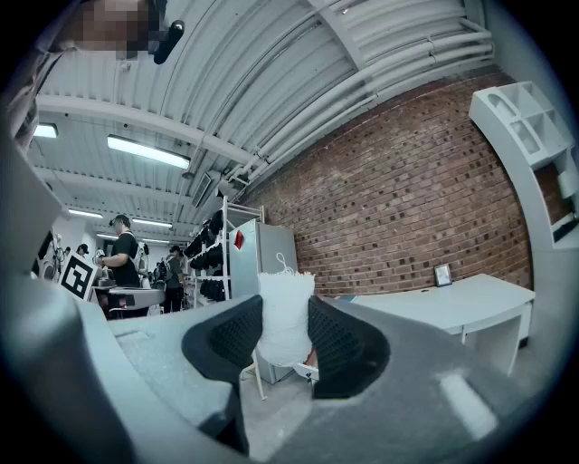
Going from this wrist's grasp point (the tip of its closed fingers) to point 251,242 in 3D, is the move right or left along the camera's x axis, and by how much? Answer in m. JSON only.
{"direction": "left", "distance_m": 0.286}

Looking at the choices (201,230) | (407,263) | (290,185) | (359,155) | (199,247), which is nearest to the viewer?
(407,263)

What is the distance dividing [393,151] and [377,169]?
227mm

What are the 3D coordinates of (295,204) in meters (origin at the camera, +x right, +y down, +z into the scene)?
(0.119, -0.336, 1.681)

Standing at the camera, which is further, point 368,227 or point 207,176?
point 207,176

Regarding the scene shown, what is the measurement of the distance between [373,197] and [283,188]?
117.3cm

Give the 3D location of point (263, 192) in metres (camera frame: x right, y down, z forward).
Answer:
(-0.366, -0.641, 2.201)

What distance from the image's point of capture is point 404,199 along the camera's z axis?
87.3 centimetres

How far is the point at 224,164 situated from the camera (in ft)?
7.24

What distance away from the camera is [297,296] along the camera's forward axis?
10.1cm

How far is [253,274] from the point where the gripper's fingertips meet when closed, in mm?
1071

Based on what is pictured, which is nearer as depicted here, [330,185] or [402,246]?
[402,246]

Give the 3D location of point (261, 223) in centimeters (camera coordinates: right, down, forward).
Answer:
(-22.7, -7.3, 123.6)

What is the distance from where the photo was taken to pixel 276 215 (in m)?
1.91

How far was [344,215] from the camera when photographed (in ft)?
4.05

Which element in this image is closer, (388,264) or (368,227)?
(388,264)

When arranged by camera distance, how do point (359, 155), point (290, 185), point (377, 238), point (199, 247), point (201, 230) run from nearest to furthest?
point (377, 238)
point (359, 155)
point (290, 185)
point (201, 230)
point (199, 247)

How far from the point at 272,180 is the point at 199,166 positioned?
4.687ft

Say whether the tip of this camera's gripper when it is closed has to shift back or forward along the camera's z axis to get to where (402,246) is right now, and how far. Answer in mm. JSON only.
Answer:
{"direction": "forward", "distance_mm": 758}

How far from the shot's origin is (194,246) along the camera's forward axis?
252.7cm

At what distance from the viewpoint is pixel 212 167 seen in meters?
2.21

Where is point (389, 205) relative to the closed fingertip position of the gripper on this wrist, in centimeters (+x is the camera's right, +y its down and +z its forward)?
(85.9, -26.7, 85.2)

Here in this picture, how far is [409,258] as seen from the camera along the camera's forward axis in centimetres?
81.6

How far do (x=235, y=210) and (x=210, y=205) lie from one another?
161.5cm

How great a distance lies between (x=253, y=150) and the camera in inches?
79.95

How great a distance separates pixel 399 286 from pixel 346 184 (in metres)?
1.02

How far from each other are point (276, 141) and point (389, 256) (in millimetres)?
1659
